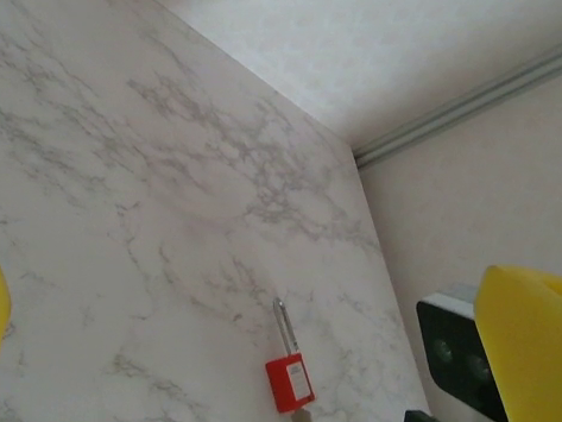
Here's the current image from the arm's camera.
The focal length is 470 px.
To center on the padlock seen at (288,373), the arm must translate right.
The arm brings its fingertips to the key seen at (303,413) by translating the gripper 58 mm to the right, 361 mm down and 185 mm forward.
The approach-axis offset between the TCP and the padlock seen at (288,373) is 206 mm.
